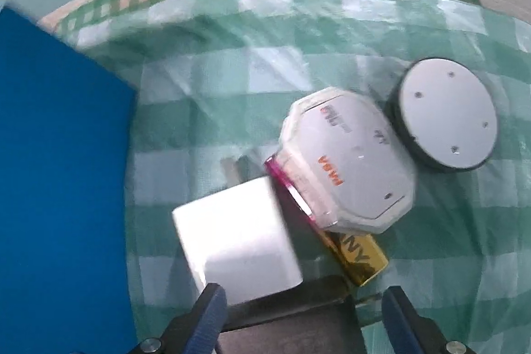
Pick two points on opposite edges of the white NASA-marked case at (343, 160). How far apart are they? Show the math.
Real size ≈ 6.6 cm
Edges: (303, 98), (387, 228)
Size in pixels = √((387 - 303)² + (228 - 98)²) = 155 px
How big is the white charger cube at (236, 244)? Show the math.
Real size ≈ 4.9 cm
Edges: (219, 191), (255, 299)
Size in pixels = √((255 - 219)² + (299 - 191)²) = 114 px
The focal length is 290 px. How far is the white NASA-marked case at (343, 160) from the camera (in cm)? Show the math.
Distance from the camera = focal length × real size / size in pixels = 290 × 6.6 / 155 = 12.3 cm
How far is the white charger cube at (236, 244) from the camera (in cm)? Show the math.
Distance from the camera = focal length × real size / size in pixels = 290 × 4.9 / 114 = 12.5 cm
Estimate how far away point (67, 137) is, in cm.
8.7
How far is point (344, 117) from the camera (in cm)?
11.7
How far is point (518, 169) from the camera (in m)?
0.143
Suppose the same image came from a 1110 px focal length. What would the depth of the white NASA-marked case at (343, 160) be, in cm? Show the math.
Distance from the camera = focal length × real size / size in pixels = 1110 × 6.6 / 155 = 47.3 cm
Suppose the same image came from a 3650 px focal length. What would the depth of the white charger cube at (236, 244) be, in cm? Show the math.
Distance from the camera = focal length × real size / size in pixels = 3650 × 4.9 / 114 = 156.9 cm
